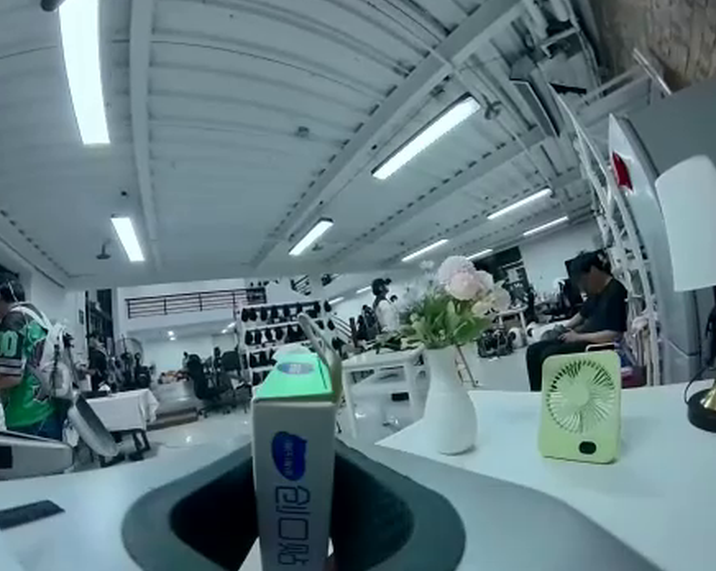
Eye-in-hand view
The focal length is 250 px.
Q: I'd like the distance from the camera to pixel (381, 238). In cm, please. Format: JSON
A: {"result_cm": 473.1}
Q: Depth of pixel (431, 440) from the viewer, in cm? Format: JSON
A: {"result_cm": 44.1}
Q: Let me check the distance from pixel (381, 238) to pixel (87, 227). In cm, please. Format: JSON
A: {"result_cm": 465.3}
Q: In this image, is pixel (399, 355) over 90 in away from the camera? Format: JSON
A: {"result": false}
